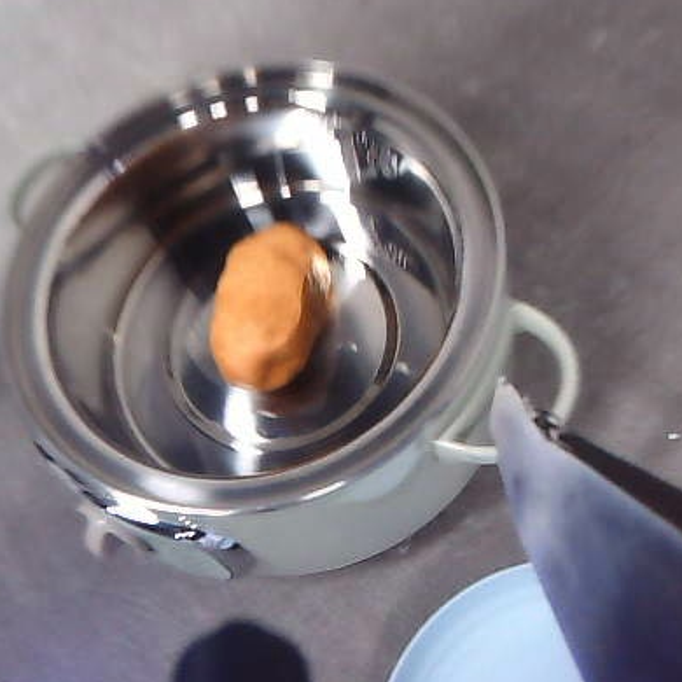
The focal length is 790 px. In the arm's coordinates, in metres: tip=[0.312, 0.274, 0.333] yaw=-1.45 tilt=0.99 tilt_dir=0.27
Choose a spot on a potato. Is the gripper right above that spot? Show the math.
Potato: pixel (270, 305)
Going straight down, the gripper lands at: (369, 677)
Offset right in the picture ≈ -0.025 m
Offset up in the picture ≈ 0.149 m
Picture right, in the arm's axes = (cos(yaw), sin(yaw)) = (cos(-1.45), sin(-1.45)) = (0.121, -0.993)
Picture up, in the arm's axes = (-sin(yaw), cos(yaw)) = (0.993, 0.121)
Move = offset right × picture right + offset up × picture up = -0.025 × (0.121, -0.993) + 0.149 × (0.993, 0.121) = (0.145, 0.043) m
Target = tip + move = (0.312, 0.274) + (0.145, 0.043) = (0.457, 0.317) m
Length of the move = √(0.145² + 0.043²) = 0.151 m
Lined up (within 0.02 m)? 0.151 ≥ 0.02, so no
